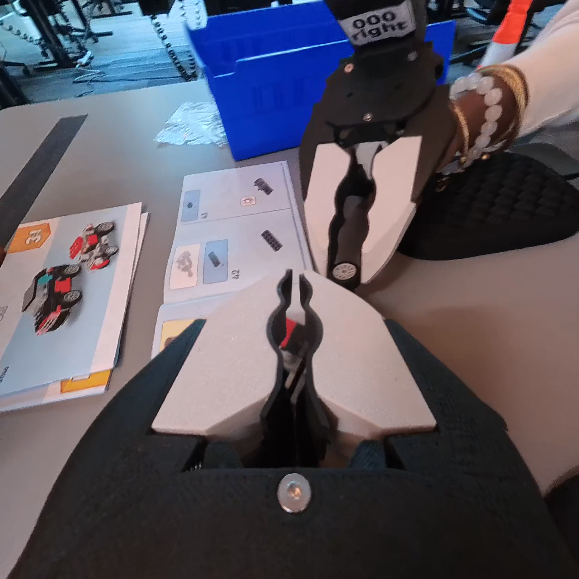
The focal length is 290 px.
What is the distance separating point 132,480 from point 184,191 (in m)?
0.335

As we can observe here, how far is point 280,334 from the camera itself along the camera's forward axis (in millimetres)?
101

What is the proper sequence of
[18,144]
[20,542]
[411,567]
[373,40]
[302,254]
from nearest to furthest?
[411,567] < [20,542] < [373,40] < [302,254] < [18,144]

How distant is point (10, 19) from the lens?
10.336ft

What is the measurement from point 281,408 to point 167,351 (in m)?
0.112

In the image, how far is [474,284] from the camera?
224 millimetres

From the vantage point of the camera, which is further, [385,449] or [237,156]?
[237,156]

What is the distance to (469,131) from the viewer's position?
8.35 inches

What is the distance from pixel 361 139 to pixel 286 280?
5.59 inches

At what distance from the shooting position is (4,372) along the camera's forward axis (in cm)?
21.2

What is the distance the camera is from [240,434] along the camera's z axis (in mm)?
66

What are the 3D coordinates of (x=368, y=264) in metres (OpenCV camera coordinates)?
(0.050, -0.015, 0.179)

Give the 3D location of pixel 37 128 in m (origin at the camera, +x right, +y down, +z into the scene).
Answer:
(-0.411, -0.263, 0.491)

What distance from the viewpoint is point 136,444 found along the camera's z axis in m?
0.061

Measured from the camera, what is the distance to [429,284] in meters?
0.228

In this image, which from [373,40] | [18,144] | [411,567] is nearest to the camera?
[411,567]

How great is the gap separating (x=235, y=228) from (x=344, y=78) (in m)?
0.155

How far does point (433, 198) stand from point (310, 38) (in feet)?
1.221

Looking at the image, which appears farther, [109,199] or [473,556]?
[109,199]

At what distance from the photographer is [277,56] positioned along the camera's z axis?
0.288m

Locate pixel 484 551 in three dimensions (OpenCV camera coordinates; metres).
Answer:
(0.029, 0.039, 0.041)

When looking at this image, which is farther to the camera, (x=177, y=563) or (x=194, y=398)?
(x=194, y=398)

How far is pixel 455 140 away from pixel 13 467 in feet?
1.189
